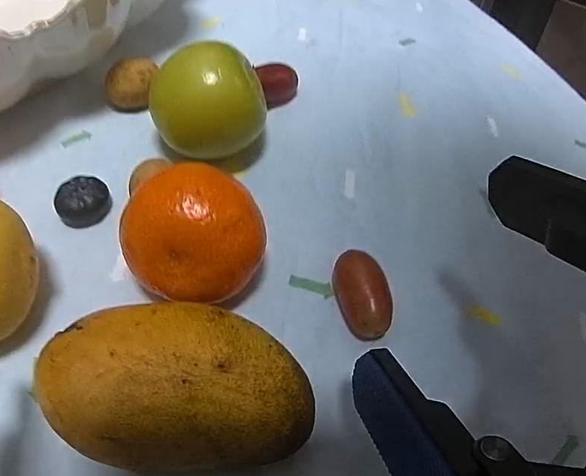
For this image, determine the depth of point 158,468. Measure in centimetres. Use a full sentence. Measured from the camera, point 158,468 is 10.4 cm away.
Measure point 17,336 to point 300,72, straight line. Measure in centimetres. Use a full sentence. The actual distance between point 17,336 and point 300,72 is close to 18.0 cm.
What's the depth of point 300,72 in this frame, in centimetres? Use a full sentence. Point 300,72 has a depth from the camera of 22.7 cm.
I want to know how far point 37,62 is from the camera. Measure in centimetres. Use a full sentence. From the viewpoint of this photo, point 37,62 is 15.6 cm away.
From the camera, how far is point 273,116, in centimetres? Use a full sentence. Relative to the camera, point 273,116 sits at a depth of 20.6 cm.
